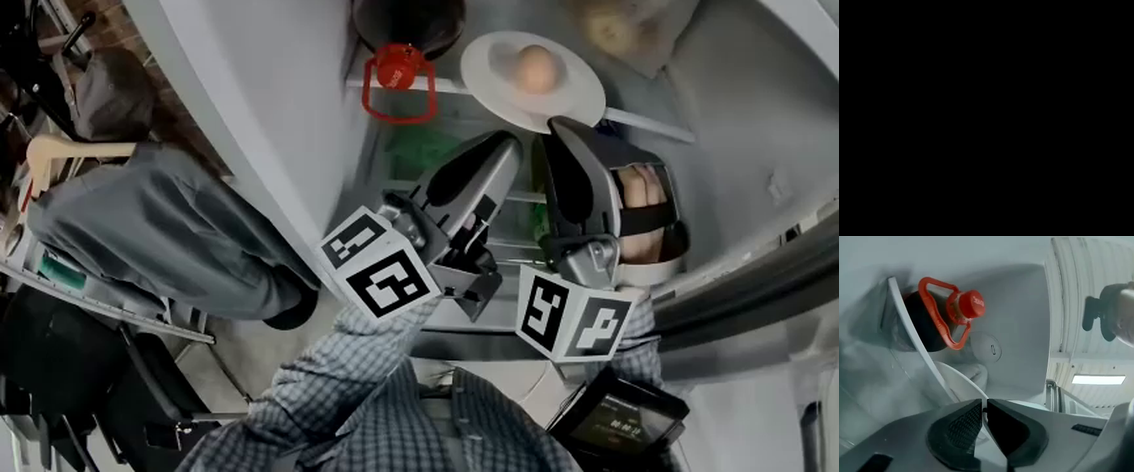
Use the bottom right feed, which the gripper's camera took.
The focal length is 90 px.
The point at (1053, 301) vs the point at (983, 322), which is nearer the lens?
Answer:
The point at (983, 322).
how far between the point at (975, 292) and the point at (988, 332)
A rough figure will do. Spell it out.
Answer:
Twenty centimetres.
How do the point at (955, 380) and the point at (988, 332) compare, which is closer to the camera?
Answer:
The point at (955, 380).
